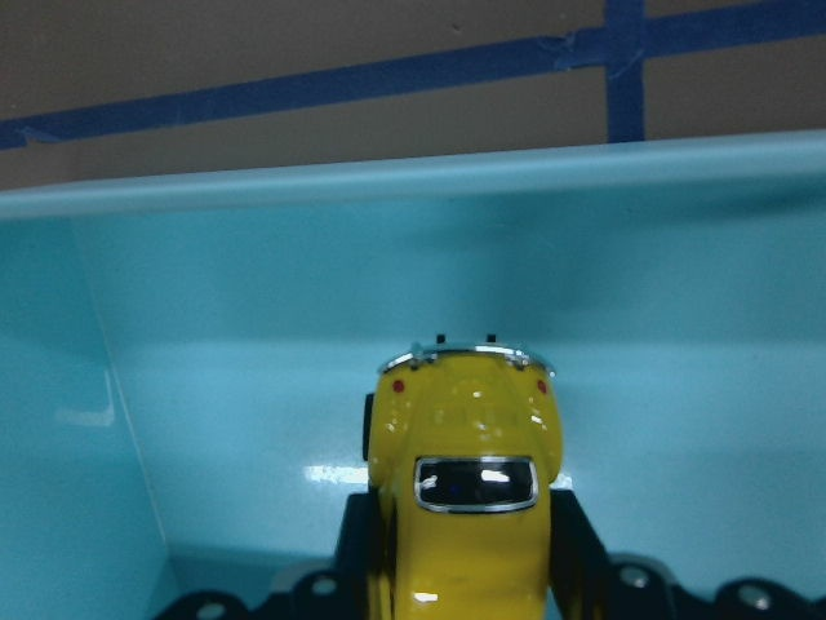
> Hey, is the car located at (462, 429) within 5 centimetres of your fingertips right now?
Yes
